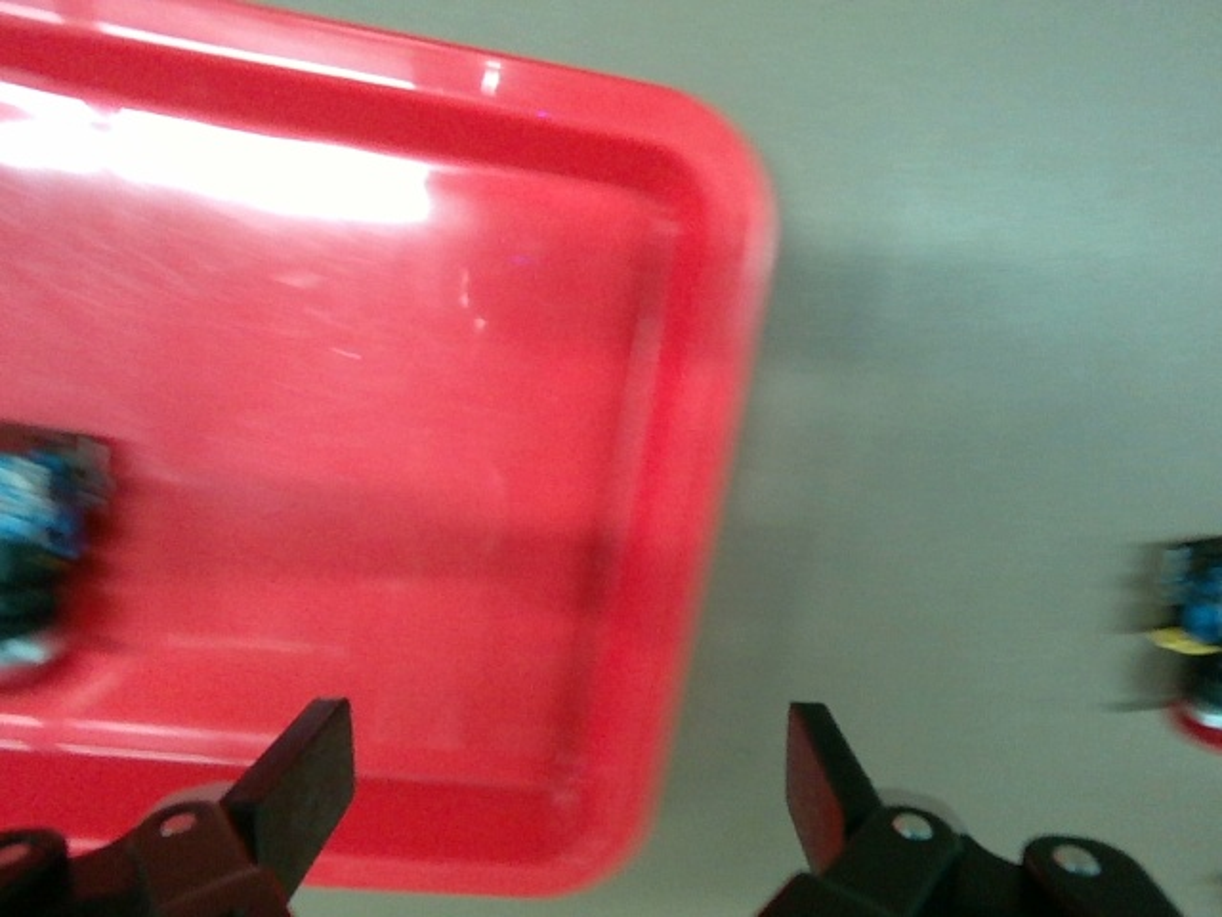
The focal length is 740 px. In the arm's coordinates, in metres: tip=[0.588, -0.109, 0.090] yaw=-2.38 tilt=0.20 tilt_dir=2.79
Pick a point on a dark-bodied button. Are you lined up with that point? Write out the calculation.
Dark-bodied button: at (33, 553)
Spot straight below the gripper: (562, 575)
Error right in the image ~ -0.153 m
Error up in the image ~ 0.025 m
Image right, in the arm's axes = (cos(yaw), sin(yaw)) = (cos(-2.38), sin(-2.38)) = (-0.724, -0.690)
Image up, in the arm's axes = (-sin(yaw), cos(yaw)) = (0.690, -0.724)
Move = error right * image right + error up * image up = -0.153 * (-0.724, -0.690) + 0.025 * (0.690, -0.724) = (0.128, 0.087) m
New position = tip + move = (0.588, -0.109) + (0.128, 0.087) = (0.716, -0.022) m
Distance to move = sqrt(0.128**2 + 0.087**2) = 0.155 m
Lined up (within 0.02 m)? 0.155 >= 0.02, so no
